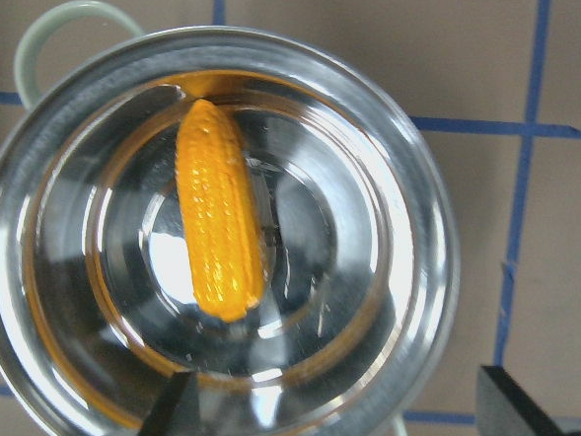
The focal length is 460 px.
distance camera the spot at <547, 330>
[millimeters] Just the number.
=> 360
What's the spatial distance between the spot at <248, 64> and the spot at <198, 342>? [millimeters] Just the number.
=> 205
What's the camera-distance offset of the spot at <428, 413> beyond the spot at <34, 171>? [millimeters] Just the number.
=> 125
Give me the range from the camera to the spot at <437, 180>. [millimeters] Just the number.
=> 227
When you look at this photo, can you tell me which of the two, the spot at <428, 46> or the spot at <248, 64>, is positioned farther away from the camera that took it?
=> spot at <428, 46>
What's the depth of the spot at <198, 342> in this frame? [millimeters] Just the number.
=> 338
